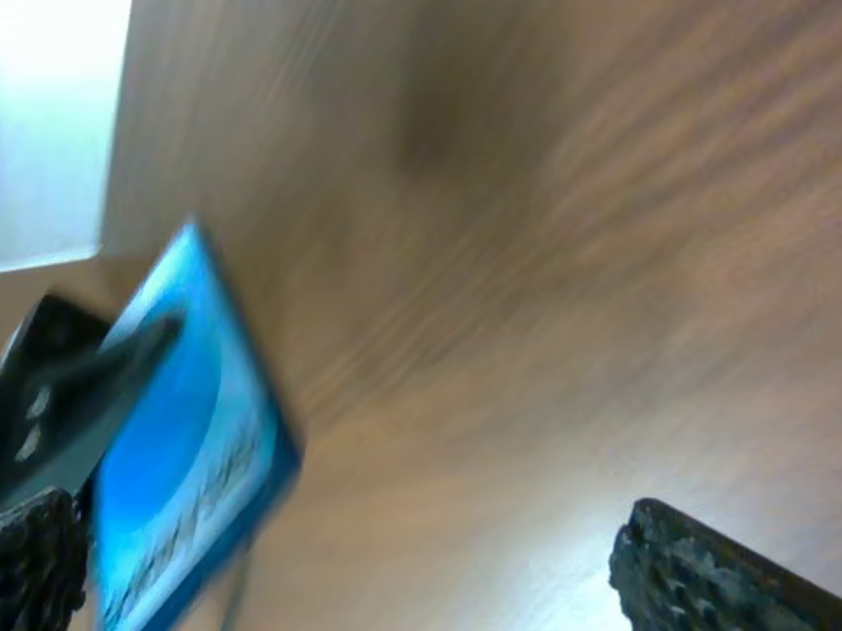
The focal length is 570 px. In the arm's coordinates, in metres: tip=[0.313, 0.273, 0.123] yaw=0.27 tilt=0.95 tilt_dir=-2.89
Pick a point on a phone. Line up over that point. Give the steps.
Phone: pixel (195, 439)
Spot straight below the gripper: (731, 327)
Gap right in the picture ≈ -0.070 m
Gap up in the picture ≈ -0.024 m
Picture right, in the arm's axes = (cos(yaw), sin(yaw)) = (cos(0.27), sin(0.27)) = (0.964, 0.267)
Picture up, in the arm's axes = (-sin(yaw), cos(yaw)) = (-0.267, 0.964)
Move = gap right * picture right + gap up * picture up = -0.070 * (0.964, 0.267) + (-0.024) * (-0.267, 0.964) = (-0.061, -0.042) m
New position = tip + move = (0.313, 0.273) + (-0.061, -0.042) = (0.252, 0.231) m
Distance to move = sqrt((-0.061)^2 + (-0.042)^2) = 0.074 m
Already lined up (within 0.02 m)? 0.074 >= 0.02, so no
